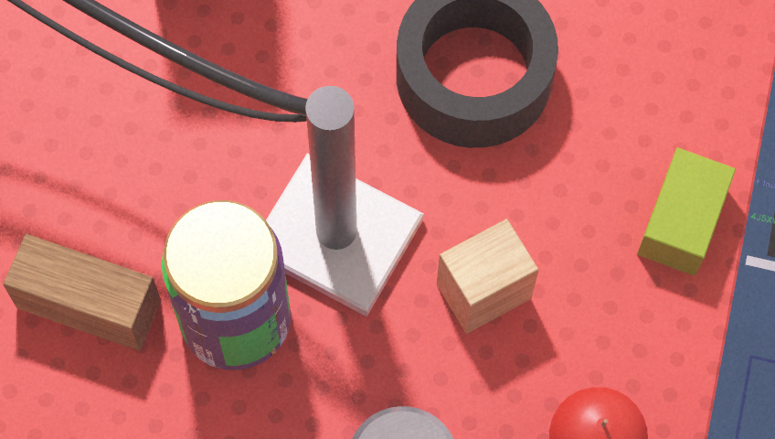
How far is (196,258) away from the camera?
113.2 centimetres

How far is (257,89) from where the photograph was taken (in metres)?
1.108

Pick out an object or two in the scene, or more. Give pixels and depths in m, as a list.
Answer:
- block (486,275): 1.207 m

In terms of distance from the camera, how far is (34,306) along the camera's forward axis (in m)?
1.240

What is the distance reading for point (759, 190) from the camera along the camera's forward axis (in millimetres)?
2248

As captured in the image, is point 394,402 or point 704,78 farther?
point 704,78

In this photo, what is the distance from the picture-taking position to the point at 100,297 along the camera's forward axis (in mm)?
1211

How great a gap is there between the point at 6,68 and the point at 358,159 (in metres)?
0.259

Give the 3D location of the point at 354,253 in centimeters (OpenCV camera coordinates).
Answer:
(-2.2, 2.3, 126.2)

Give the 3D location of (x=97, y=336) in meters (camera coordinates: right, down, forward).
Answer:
(-0.195, 0.078, 1.254)

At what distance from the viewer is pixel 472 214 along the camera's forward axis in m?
1.288

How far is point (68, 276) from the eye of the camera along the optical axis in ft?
3.988

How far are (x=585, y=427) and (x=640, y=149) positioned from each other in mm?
227

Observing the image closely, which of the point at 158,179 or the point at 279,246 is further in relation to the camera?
the point at 158,179

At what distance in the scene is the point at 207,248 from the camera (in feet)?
3.721

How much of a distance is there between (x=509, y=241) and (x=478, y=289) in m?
0.039

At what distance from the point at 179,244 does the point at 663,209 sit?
33.1 centimetres

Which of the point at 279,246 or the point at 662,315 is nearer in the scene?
the point at 279,246
